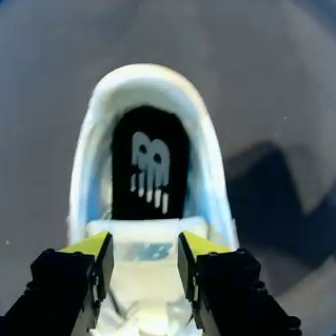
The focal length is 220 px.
In the real scene, point (280, 98) and point (320, 246) are separated by 0.182 metres, point to point.
In this image, the depth of point (320, 246) is roughly 0.212 metres.
Measured from the camera, point (86, 137) is 0.121 metres away.
Relative to the camera, point (126, 24) is deeper than point (113, 235) by 0.084 metres.
The picture puts point (280, 98) at a depth of 0.207 metres.
The segment joining point (86, 137) and point (113, 235) has a length of 0.058 metres.
The distance between the lens and point (44, 95) is 0.201 metres.
